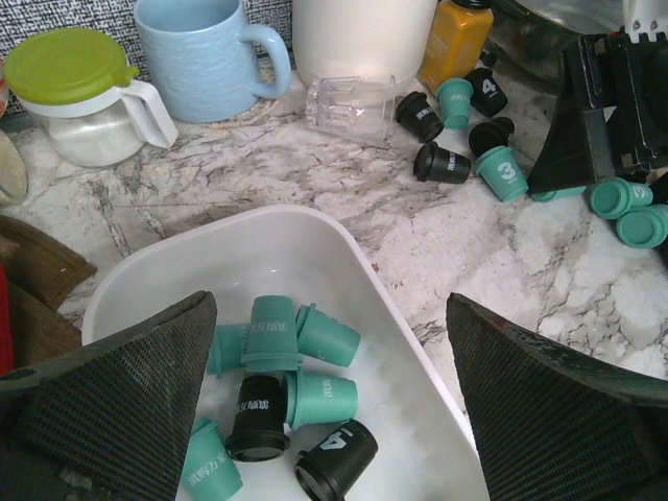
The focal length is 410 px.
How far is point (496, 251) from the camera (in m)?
0.340
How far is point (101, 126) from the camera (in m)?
0.331
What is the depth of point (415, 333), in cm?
29.8
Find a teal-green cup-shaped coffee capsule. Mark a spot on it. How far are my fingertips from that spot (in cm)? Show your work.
Where the fingertips would meet: pixel (316, 301), depth ≈ 15.0 cm
Teal-green cup-shaped coffee capsule: pixel (326, 339), depth ≈ 25.7 cm
Ahead = object depth − fingertip depth = 25.7 − 15.0 = 10.7 cm
Right of the fingertips ≈ 0.2 cm
Down from the fingertips ≈ 3.7 cm
Total distance = √(ahead² + right² + down²) = √(10.7² + 0.2² + 3.7²) = 11.3 cm
